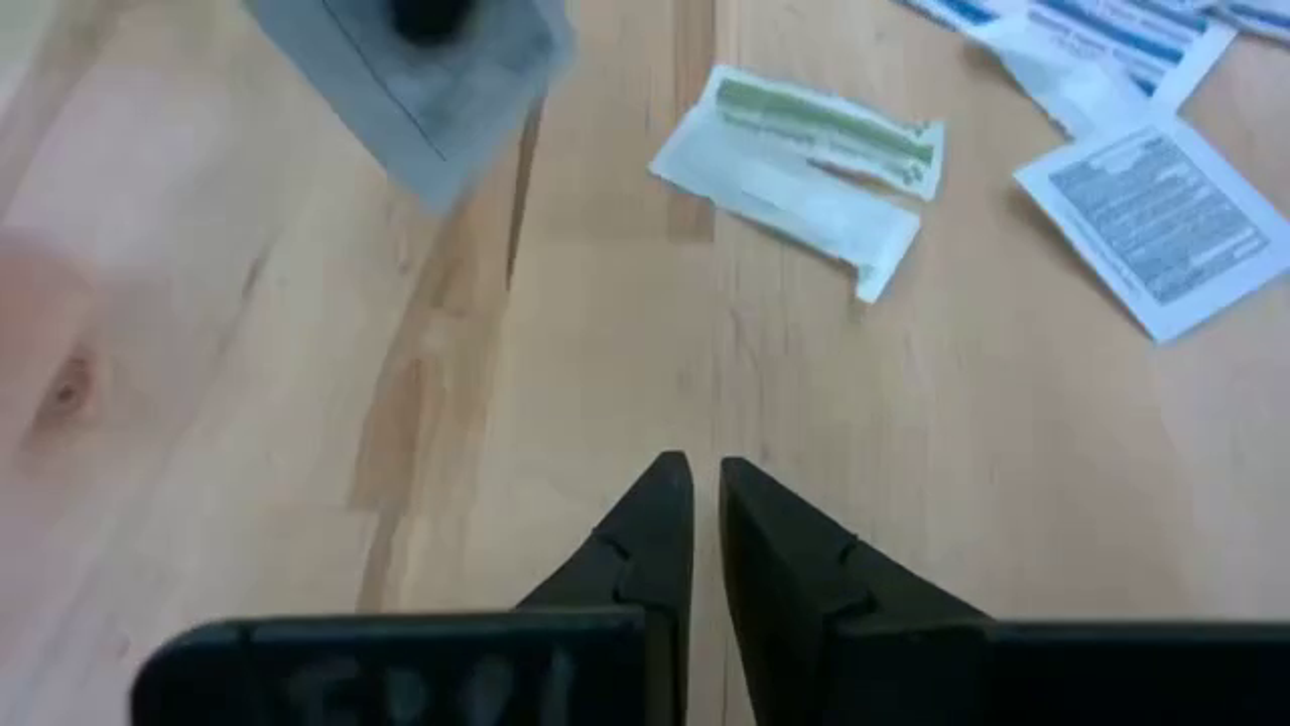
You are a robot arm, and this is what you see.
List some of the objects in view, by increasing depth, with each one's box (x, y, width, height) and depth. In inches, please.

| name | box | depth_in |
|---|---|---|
| white paper packet | [1016, 117, 274, 226] | 5.8 |
| white paper packet | [649, 105, 272, 197] | 6.0 |
| white paper packet | [699, 65, 246, 135] | 6.3 |
| white paper packet | [963, 14, 188, 125] | 6.4 |

